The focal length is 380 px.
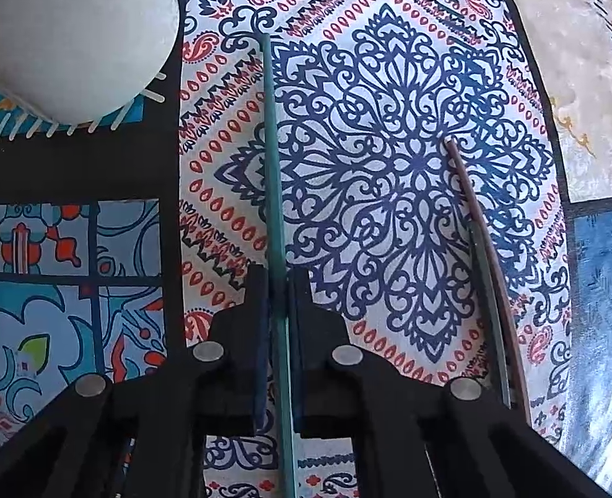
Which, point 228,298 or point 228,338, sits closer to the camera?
point 228,338

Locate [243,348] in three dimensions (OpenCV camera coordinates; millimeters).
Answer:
(-14, 24, 87)

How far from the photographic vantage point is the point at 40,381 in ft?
0.385

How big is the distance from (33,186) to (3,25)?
79 millimetres

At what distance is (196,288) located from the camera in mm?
127

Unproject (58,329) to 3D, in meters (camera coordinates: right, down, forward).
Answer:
(-0.091, 0.034, 0.120)

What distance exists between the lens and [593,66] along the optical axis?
15.9cm

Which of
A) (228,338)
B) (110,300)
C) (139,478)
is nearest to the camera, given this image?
(139,478)

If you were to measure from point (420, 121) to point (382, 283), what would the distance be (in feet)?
0.214

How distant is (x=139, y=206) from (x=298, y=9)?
4.11 inches

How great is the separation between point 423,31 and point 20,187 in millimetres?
187

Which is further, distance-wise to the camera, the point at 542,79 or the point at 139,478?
the point at 542,79

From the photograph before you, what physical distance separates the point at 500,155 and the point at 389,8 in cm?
8.2

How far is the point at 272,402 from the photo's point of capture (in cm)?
12.9

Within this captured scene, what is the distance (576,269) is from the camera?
0.485ft

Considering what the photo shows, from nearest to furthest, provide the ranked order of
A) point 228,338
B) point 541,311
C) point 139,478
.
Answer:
point 139,478
point 228,338
point 541,311

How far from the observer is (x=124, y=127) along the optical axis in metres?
0.127

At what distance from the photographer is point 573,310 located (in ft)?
0.481

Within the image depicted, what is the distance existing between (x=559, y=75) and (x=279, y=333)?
7.33 inches

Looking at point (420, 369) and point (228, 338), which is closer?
point (228, 338)

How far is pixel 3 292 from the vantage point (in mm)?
117

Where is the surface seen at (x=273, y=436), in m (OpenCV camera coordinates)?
(-0.011, 0.069, 0.128)

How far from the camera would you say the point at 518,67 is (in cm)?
14.9
